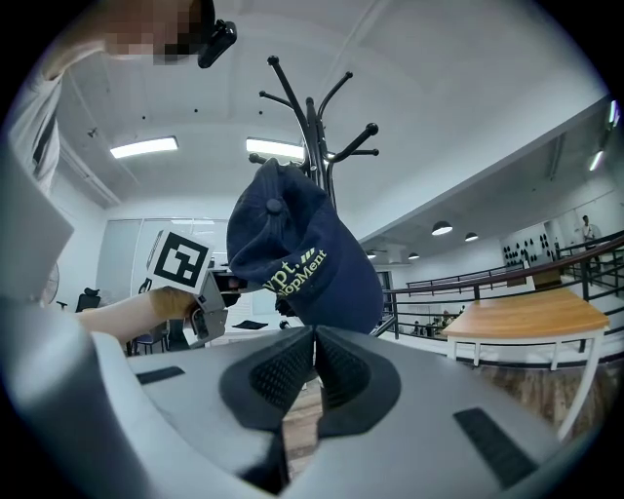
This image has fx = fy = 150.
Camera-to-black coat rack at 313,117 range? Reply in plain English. Looking through the camera, the black coat rack at 313,117 is about 0.33 m away.
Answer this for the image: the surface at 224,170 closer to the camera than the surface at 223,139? No.
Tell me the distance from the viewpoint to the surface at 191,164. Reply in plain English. The estimated depth of the surface at 191,164 from the camera is 2.24 m.
